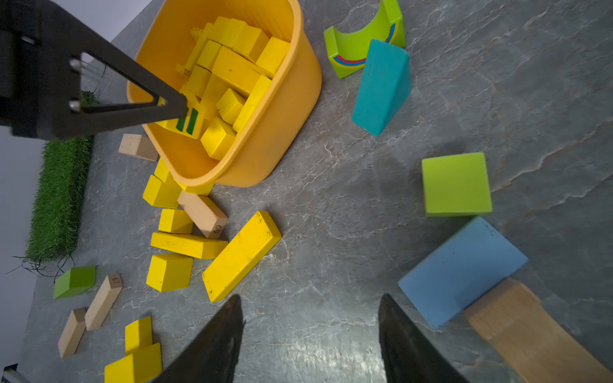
- Can you confirm the jaws are lined up with the long bar at column 240, row 256 to within 5 centimetres?
- no
- Based on the hand-eye camera, up or down to aim at the green arch at column 361, row 43?
- up
- left or right for the green arch at column 361, row 43
- right
- At what distance from the camera does the long bar at column 240, row 256 appear? Report lengths in centimetres.
- about 19.7 centimetres
